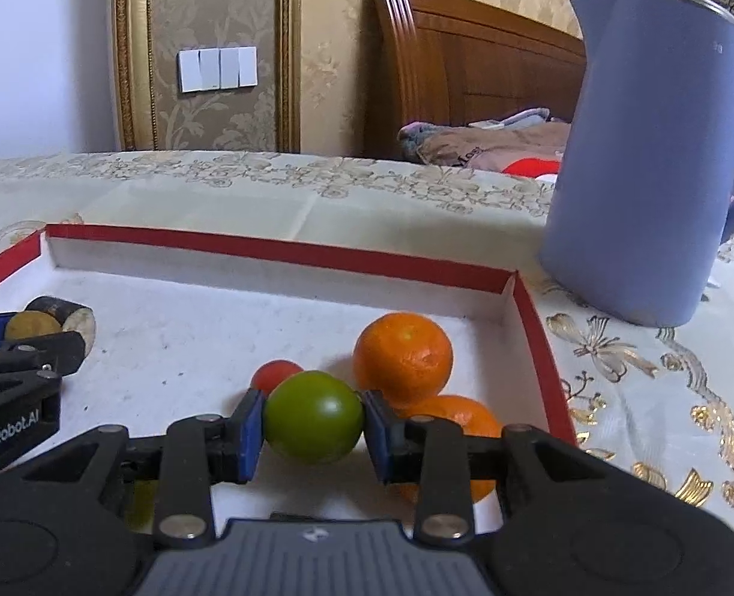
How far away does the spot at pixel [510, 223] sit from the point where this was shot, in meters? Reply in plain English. The z-distance from the camera to the spot at pixel [510, 223] is 0.398 m.
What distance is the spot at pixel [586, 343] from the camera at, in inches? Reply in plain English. The estimated depth of the spot at pixel [586, 343] from the camera is 9.7 in.
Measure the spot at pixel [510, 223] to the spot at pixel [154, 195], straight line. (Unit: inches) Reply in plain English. Between the spot at pixel [510, 223] and the spot at pixel [154, 195], the distance is 13.2 in.
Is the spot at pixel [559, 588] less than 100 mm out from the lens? yes
